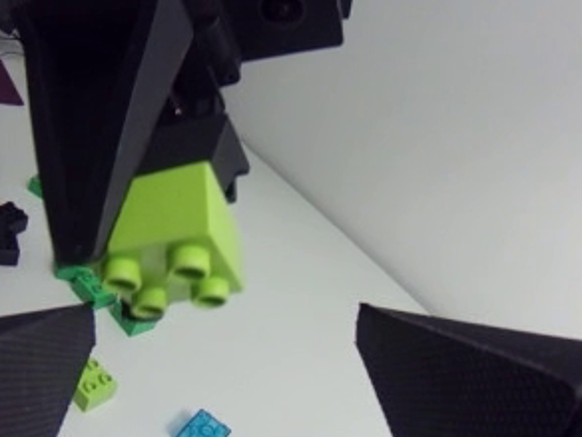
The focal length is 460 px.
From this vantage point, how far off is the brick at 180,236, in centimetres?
9.2 centimetres
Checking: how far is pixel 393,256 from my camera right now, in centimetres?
83.9 centimetres
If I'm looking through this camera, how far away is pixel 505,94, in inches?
27.2 inches
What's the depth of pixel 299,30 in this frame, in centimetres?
16.6 centimetres
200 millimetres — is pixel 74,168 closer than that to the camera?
Yes
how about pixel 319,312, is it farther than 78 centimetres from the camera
No
